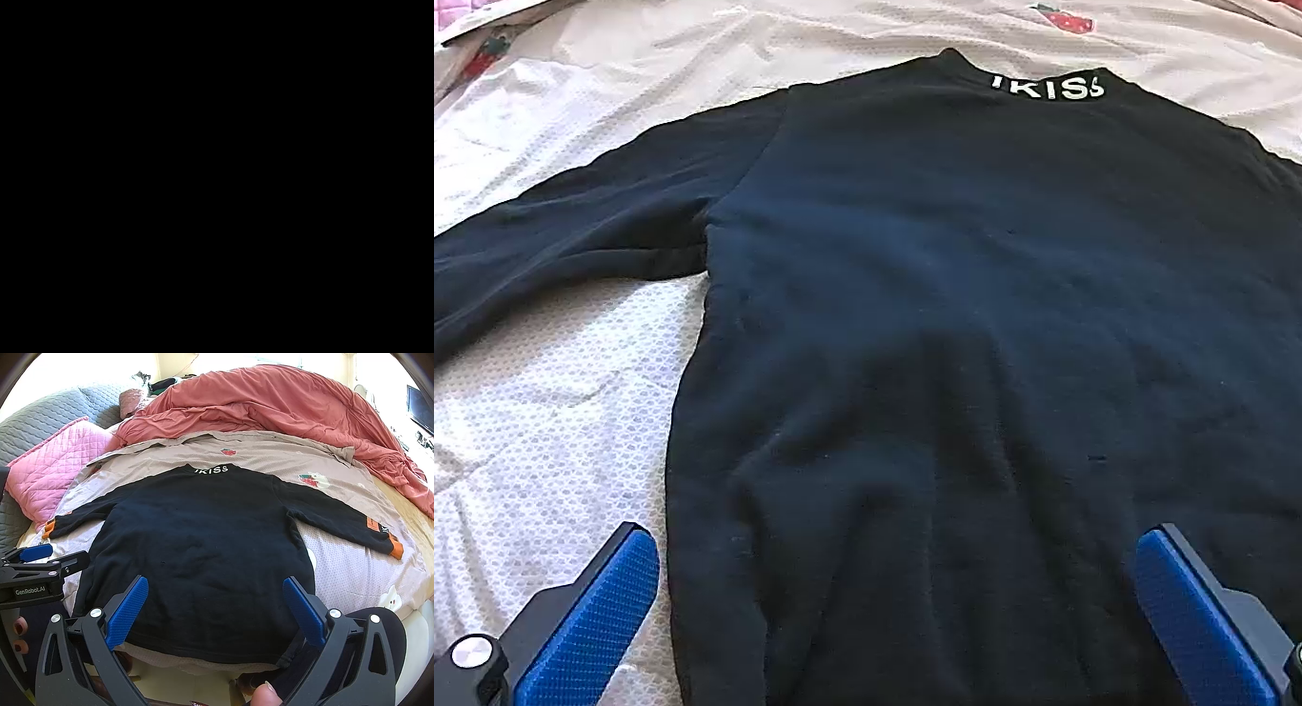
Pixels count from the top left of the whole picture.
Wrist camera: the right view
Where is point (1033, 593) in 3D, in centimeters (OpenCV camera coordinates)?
(6.3, 9.2, 20.4)

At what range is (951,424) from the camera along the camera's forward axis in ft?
0.776

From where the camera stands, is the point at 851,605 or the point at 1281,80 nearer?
the point at 851,605

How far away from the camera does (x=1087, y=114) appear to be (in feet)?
1.251

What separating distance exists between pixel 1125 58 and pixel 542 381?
0.516 meters

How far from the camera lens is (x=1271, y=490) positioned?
0.729 ft

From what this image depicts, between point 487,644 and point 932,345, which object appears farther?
point 932,345

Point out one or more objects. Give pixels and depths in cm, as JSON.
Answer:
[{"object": "sweater", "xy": [987, 385], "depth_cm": 24.3}]

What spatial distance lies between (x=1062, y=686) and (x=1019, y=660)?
0.070 feet

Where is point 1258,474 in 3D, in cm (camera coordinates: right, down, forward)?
(18.2, 5.6, 22.6)

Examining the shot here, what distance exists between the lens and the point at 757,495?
214mm

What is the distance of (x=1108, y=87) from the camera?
15.87 inches

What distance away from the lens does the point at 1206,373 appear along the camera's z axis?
25.8 centimetres

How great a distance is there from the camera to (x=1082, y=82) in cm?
39.2

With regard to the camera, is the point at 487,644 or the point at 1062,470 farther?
the point at 1062,470

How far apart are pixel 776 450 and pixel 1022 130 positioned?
272 millimetres

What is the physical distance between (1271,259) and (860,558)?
312 millimetres

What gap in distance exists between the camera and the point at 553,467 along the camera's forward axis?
0.235 meters
